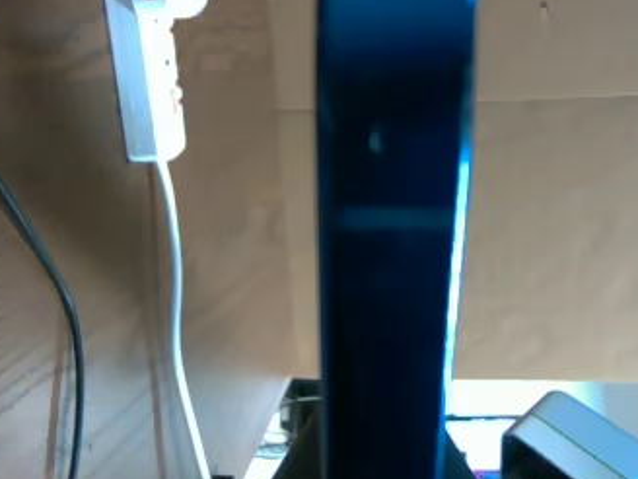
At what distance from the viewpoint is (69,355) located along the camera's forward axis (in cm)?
40.7

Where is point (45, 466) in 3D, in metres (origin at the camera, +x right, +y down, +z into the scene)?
(-0.156, 0.131, 0.384)

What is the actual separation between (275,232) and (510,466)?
0.717 m

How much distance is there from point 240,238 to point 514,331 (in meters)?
0.430

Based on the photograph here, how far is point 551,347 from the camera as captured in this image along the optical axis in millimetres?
896

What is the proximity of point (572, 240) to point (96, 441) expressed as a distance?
661mm

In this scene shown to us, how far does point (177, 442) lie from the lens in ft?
1.860

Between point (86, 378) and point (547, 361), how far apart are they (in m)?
0.685

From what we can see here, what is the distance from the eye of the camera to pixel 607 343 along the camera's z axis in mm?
877

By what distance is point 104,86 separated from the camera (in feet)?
1.468

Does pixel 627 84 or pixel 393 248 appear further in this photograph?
pixel 627 84

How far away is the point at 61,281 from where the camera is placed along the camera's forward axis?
1.295 feet

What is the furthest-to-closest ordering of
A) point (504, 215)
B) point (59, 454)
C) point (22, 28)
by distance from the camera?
1. point (504, 215)
2. point (59, 454)
3. point (22, 28)

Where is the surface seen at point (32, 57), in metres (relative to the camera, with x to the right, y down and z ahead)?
(-0.161, -0.103, 0.370)

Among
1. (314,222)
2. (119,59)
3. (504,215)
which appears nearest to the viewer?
(119,59)

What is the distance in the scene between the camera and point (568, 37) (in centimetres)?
78.4

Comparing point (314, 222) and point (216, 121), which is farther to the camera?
point (314, 222)

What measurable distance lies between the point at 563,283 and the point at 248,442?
1.558 feet

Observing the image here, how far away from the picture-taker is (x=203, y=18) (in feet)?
2.060

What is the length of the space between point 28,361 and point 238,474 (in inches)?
15.89

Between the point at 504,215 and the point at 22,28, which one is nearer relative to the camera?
the point at 22,28

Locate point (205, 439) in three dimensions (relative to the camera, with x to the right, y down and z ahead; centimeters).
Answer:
(-10.7, 19.2, 62.8)

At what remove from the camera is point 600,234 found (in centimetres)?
83.9
